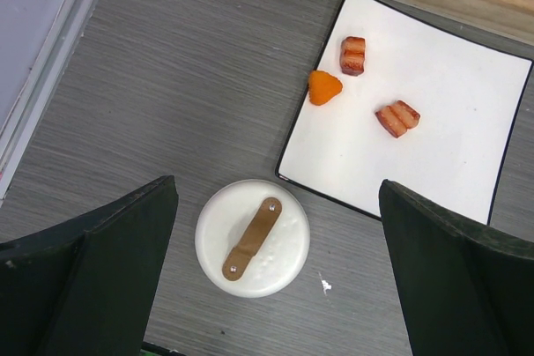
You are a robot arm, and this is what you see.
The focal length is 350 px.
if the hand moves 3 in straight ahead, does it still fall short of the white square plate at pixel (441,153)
Yes
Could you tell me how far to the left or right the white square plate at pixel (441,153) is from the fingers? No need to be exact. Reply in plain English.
Lining my fingers up with the white square plate at pixel (441,153) takes a sideways move of 16 cm to the right.
